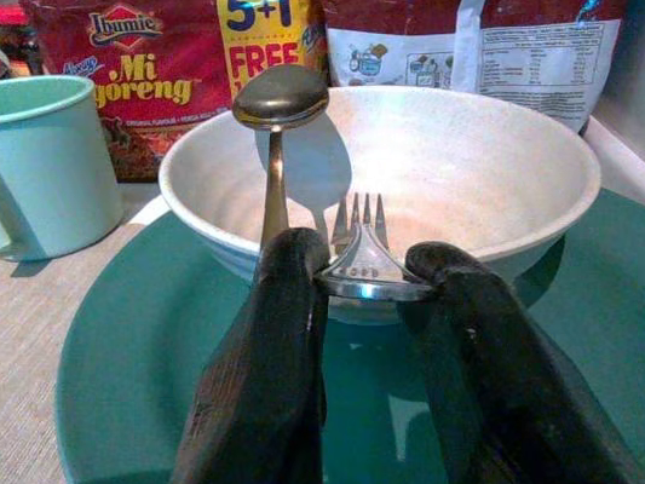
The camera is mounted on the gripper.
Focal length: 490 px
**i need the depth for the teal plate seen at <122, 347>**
16.7 centimetres.

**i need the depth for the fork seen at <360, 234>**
11.0 centimetres.

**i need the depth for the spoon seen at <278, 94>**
20.5 centimetres.

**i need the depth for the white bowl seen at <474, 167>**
22.3 centimetres.

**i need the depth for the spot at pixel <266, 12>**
27.1 centimetres.

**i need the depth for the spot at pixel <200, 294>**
20.2 centimetres.

